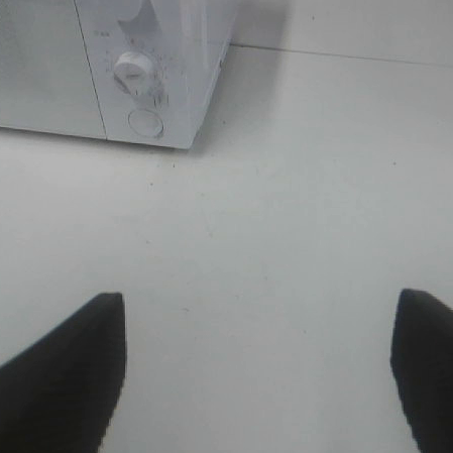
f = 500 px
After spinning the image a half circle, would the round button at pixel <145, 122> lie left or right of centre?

right

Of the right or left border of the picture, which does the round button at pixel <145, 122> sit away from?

right

